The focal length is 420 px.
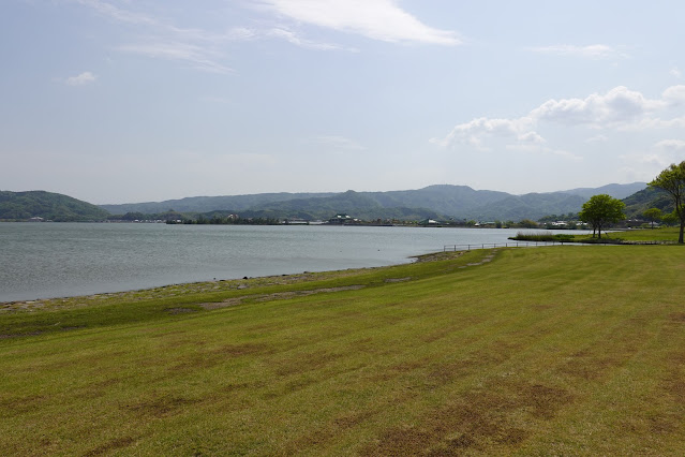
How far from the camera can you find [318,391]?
33.0 feet

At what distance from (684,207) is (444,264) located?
5866 centimetres

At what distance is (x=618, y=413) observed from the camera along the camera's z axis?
878 cm

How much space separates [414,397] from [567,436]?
3102 mm

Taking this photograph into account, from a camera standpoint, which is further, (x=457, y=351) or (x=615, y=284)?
(x=615, y=284)

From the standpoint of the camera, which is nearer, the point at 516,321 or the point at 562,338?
the point at 562,338

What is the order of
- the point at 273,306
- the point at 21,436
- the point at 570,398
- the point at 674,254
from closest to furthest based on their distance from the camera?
the point at 21,436 < the point at 570,398 < the point at 273,306 < the point at 674,254

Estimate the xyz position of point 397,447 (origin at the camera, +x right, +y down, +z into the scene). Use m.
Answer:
(0.97, 3.90, 7.54)

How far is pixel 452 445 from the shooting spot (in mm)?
7582

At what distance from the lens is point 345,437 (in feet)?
26.1

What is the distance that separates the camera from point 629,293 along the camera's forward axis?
23328 mm

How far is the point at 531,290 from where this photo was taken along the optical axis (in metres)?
25.4

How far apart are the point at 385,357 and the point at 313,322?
557 centimetres

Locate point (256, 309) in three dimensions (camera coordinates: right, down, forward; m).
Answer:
(-4.49, 4.24, 22.17)

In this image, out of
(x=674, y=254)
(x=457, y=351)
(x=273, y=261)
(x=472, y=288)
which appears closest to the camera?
(x=457, y=351)

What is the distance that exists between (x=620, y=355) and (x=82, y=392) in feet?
47.9

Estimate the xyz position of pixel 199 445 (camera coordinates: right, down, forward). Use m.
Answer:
(-2.60, 3.96, 7.73)

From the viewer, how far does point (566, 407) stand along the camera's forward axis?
359 inches

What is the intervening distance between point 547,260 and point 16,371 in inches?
1896

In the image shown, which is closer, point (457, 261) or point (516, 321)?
point (516, 321)

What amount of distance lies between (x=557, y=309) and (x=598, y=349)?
20.9ft

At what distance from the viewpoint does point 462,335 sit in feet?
48.9

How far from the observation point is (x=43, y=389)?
10.5 meters
